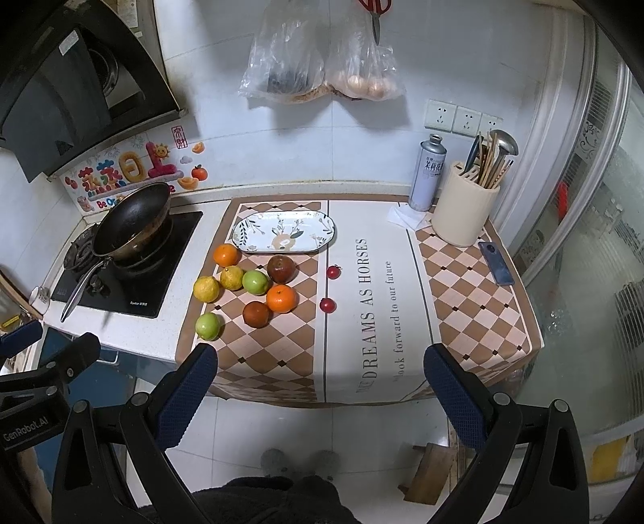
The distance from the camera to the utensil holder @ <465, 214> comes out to 22 inches.
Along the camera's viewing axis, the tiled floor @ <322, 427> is 40 inches out.
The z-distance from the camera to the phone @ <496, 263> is 23 inches.
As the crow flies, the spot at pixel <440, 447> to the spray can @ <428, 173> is 43 inches.
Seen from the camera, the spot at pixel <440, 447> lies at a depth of 32 inches.
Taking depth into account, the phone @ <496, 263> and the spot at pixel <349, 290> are 18 inches apart.
